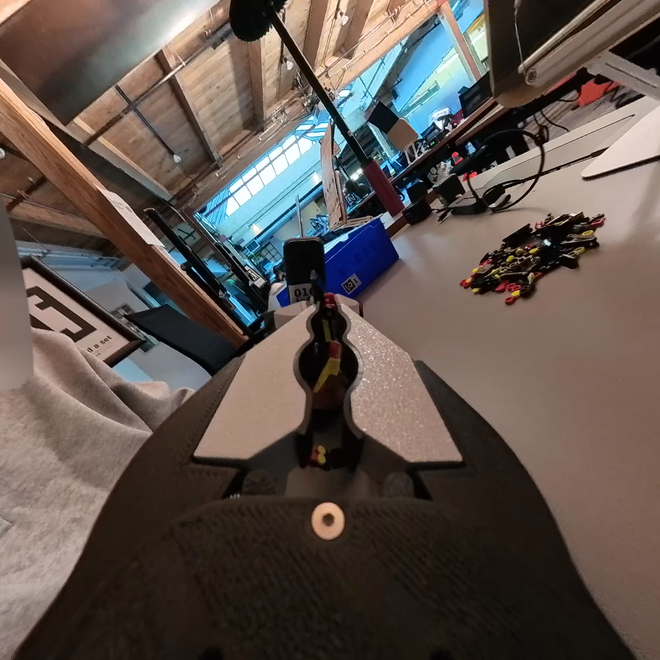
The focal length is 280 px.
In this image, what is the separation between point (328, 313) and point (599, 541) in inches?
5.70

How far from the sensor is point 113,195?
5.995 ft

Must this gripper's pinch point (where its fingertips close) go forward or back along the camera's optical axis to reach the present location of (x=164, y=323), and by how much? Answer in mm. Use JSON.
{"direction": "forward", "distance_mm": 1099}

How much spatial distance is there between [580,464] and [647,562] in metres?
0.039

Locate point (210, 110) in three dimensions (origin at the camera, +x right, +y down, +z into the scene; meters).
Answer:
(-1.934, -3.558, 4.495)

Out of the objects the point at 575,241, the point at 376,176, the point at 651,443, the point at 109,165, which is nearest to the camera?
the point at 651,443

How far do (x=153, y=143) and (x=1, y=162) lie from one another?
191.6 cm

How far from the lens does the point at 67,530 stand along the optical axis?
209 millimetres

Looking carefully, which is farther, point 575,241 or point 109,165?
point 109,165

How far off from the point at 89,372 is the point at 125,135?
494.0 cm

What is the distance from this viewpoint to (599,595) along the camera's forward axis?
0.329 ft

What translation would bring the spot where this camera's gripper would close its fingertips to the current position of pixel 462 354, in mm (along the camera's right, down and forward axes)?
(119, 36, 96)

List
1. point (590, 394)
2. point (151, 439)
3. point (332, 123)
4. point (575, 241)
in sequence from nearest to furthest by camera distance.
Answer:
point (151, 439)
point (590, 394)
point (575, 241)
point (332, 123)

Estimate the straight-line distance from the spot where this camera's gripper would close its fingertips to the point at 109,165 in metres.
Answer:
5.317

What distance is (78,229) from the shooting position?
13.120 ft

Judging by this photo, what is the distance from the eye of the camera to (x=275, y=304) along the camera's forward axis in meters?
1.493

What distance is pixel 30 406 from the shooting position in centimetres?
26.2

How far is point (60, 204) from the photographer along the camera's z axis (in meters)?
3.798

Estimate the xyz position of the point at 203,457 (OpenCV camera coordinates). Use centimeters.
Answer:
(-2.9, 3.0, 6.4)

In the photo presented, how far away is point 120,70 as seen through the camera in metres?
1.781

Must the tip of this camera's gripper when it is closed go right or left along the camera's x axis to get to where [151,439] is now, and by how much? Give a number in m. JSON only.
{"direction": "left", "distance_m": 0.044}

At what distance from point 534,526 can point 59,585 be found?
0.274 m

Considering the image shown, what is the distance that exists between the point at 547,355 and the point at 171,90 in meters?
5.158

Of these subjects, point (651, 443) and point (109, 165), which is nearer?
point (651, 443)

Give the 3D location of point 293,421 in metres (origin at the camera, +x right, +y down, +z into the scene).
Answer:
(-0.010, 0.024, 0.073)

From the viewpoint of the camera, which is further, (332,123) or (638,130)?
(332,123)

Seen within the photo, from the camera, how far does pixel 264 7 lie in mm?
1387
